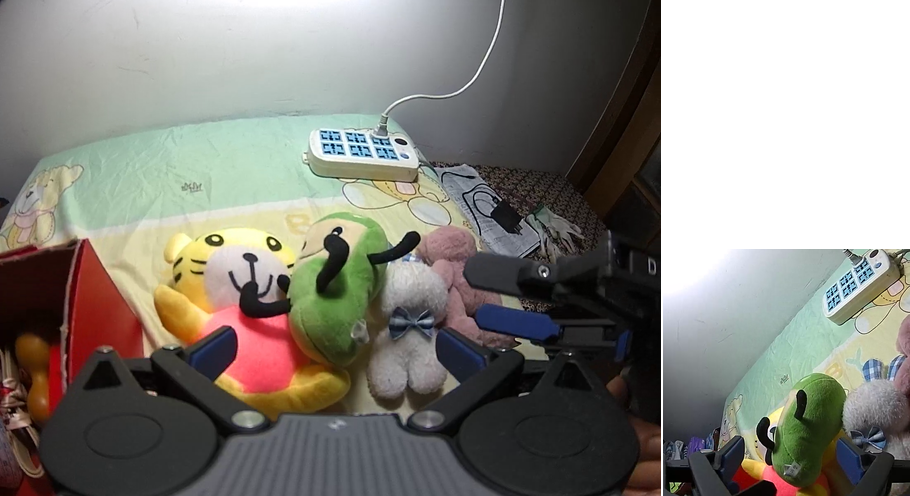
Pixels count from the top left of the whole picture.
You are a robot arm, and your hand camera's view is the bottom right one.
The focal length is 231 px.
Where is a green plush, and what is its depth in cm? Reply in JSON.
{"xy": [809, 424], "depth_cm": 23.1}
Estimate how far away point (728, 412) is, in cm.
76.8
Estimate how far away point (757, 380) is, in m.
0.66
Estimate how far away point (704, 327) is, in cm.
64.1
